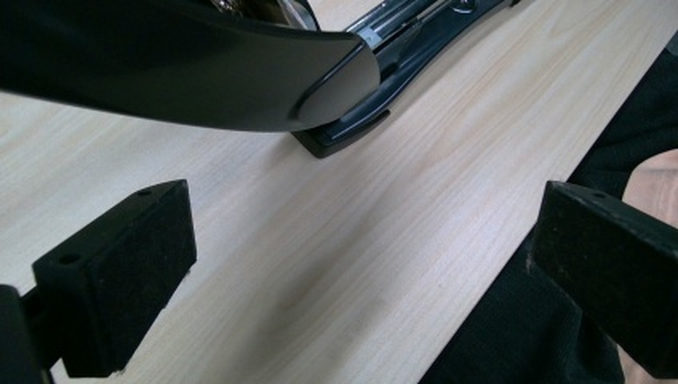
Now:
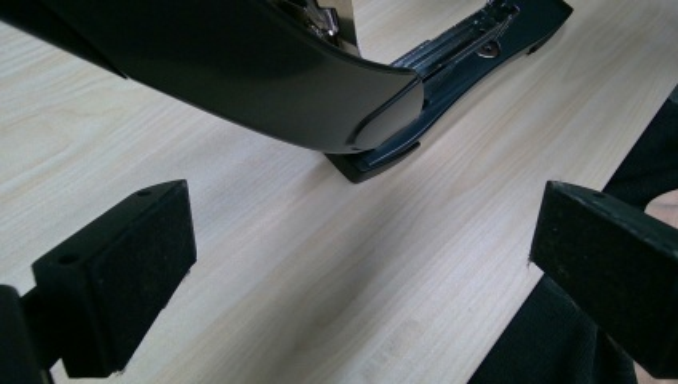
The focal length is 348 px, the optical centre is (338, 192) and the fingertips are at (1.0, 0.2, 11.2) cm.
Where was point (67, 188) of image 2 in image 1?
[10, 176]
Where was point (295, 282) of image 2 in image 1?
[256, 265]
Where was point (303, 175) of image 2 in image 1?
[263, 152]
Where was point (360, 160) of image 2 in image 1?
[323, 134]
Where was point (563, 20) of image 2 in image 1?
out of view
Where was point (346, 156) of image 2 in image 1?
[304, 131]
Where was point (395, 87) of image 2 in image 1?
[335, 55]
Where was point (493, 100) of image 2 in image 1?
[471, 59]
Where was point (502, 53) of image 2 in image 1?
[480, 7]
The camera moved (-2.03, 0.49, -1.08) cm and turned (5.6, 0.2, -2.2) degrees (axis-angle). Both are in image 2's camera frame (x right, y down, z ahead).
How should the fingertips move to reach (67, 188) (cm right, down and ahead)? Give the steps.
Same point in image 1: (10, 176)
Lens distortion: small
With the camera's turn undone = (10, 176) rotated by (-5.6, -0.2, 2.2) degrees = (8, 197)
Shift in x = 8 - 67 = -59 px
Pixels from centre = 8 - 338 = -330 px
Depth = (focal length * move right - pixels from centre * move ahead) / shift = (348 * (-2.03) - (-330) * (-1.08)) / (-59) = (-706.44 - 356.4) / (-59) = -1062.84 / (-59) = 18.0 cm
Right of the camera ≈ -14.2 cm
Down from the camera ≈ -0.2 cm
Offset = (right, down, depth) - fingertips = (-14.2, -0.2, 18.0) - (1.0, 0.2, 11.2) = (-15.2, -0.4, 6.8) cm
Would closing now pinch that exact spot? no
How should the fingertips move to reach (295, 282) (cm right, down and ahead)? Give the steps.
Same point in image 1: (256, 265)
Lens distortion: small
With the camera's turn undone = (256, 265) rotated by (-5.6, -0.2, 2.2) degrees = (249, 298)
Shift in x = 249 - 295 = -46 px
Pixels from centre = 249 - 338 = -89 px
Depth = (focal length * move right - pixels from centre * move ahead) / shift = (348 * (-2.03) - (-89) * (-1.08)) / (-46) = (-706.44 - 96.12) / (-46) = -802.56 / (-46) = 17.4 cm
Right of the camera = (x - centre x) * depth / focal length = (295 - 338) * 17.4 / 348 = -2.1 cm
Down from the camera = (y - centre y) * depth / focal length = (282 - 192) * 17.4 / 348 = 4.5 cm
Offset = (right, down, depth) - fingertips = (-2.1, 4.5, 17.4) - (1.0, 0.2, 11.2) = (-3.1, 4.3, 6.2) cm
Would closing now pinch that exact spot? no
